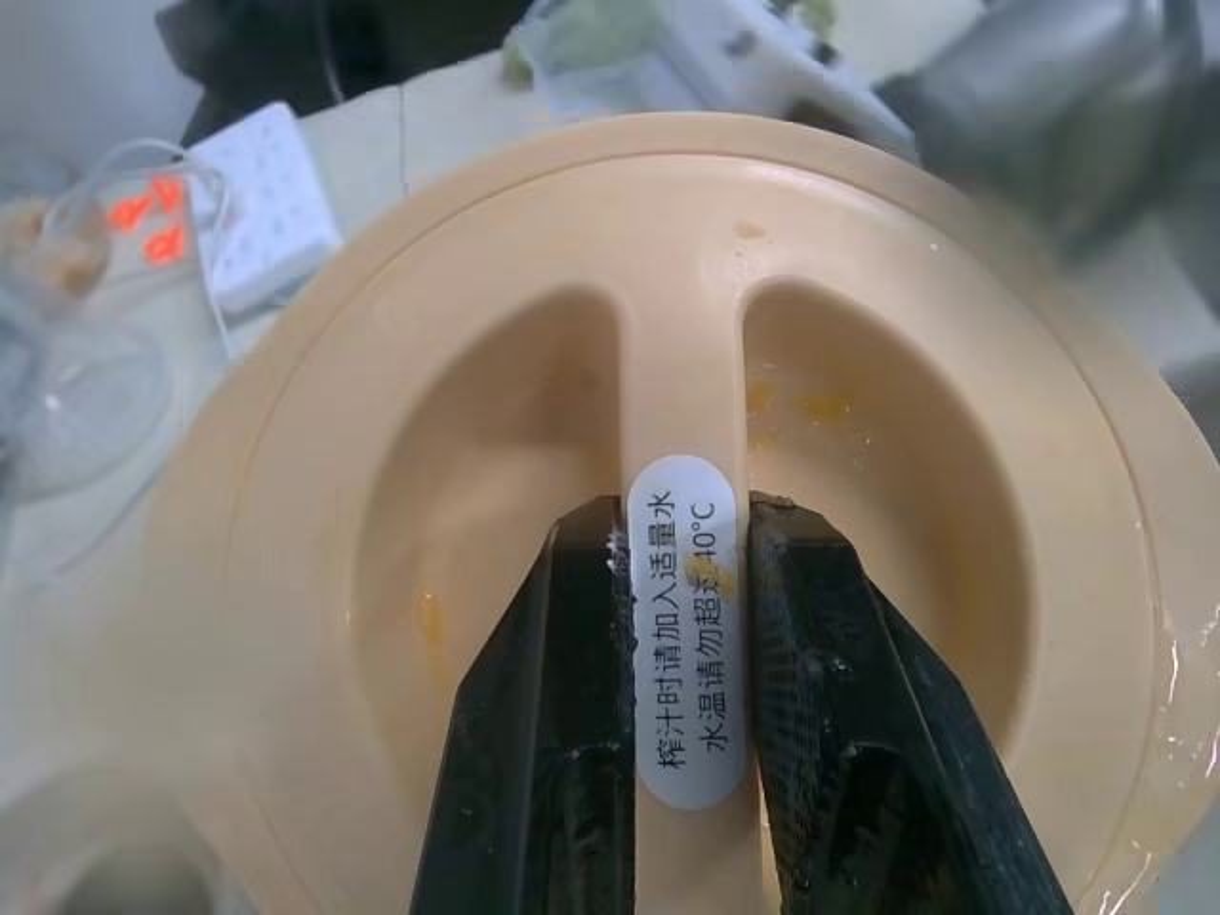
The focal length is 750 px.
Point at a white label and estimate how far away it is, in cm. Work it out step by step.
Pixel: (683, 658)
Edges: (680, 454), (694, 808)
Span in pixels = √((694 − 680)² + (808 − 454)²) = 354 px
Actual span ≈ 4.1 cm
Depth = focal length × actual span ÷ span in pixels = 750 × 4.1 ÷ 354 = 8.7 cm
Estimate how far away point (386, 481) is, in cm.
10.3
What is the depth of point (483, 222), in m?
0.111
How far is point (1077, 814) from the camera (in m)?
0.090
